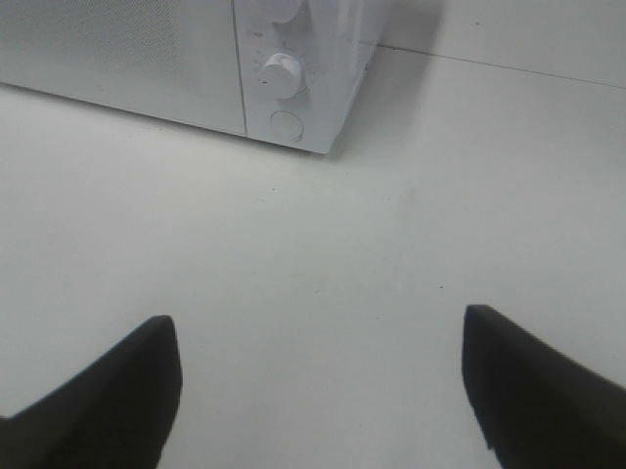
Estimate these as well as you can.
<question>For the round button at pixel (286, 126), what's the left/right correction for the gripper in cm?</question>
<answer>2 centimetres to the left</answer>
